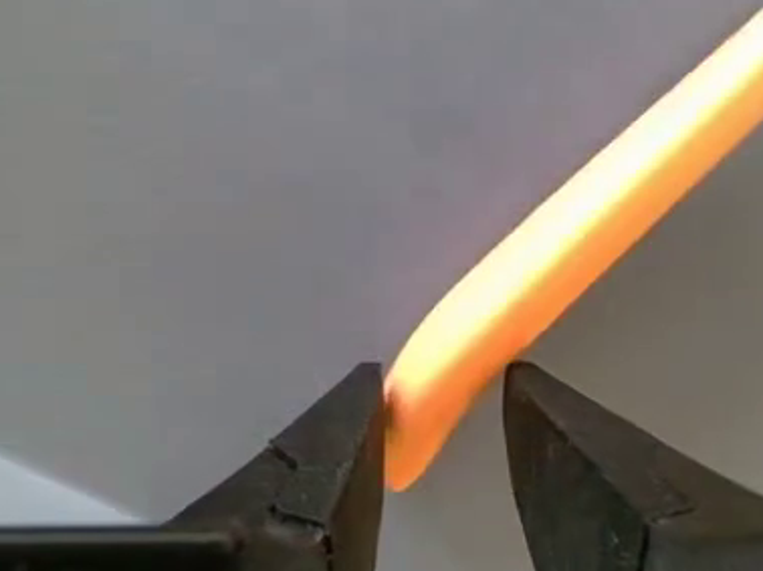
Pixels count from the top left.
Query: How far are the tips of the gripper jaws from the orange-tan handle near [594, 216]?
(a) 1.4 inches
(b) 0.7 inches
(c) 2.9 inches
(d) 0.3 inches
Result: a
